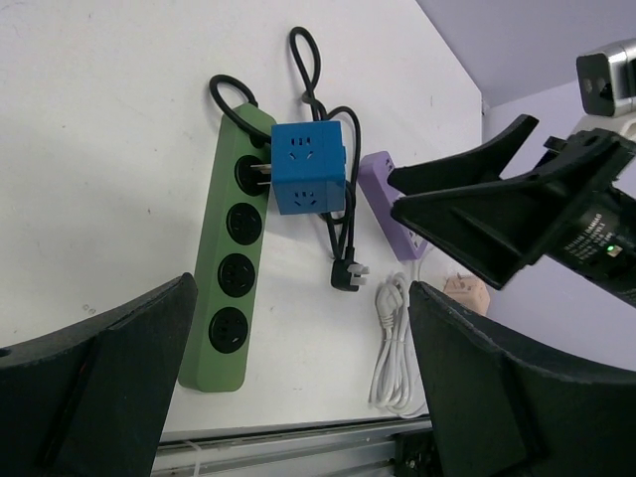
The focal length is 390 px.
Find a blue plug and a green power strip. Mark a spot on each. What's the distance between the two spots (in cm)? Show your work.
Blue plug: pixel (308, 149), depth ≈ 31.4 cm
Green power strip: pixel (215, 358), depth ≈ 30.2 cm
Difference across the image ≈ 18.0 cm
Depth difference = 31.4 - 30.2 = 1.2 cm
Straight-line distance = sqrt(difference across the image^2 + depth difference^2) = sqrt(18.0^2 + 1.2^2) = 18.0 cm
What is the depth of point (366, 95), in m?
0.545
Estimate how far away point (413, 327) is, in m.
0.143
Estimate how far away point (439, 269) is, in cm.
66.1
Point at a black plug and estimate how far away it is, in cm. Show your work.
Position in the image: (348, 272)
Opposite edges: (335, 259), (358, 286)
Span in the image = sqrt((358 - 335)^2 + (286 - 259)^2) = 35 px
Actual span ≈ 4.2 cm
Distance from the camera = focal length * actual span / span in the image = 390 * 4.2 / 35 = 46.8 cm
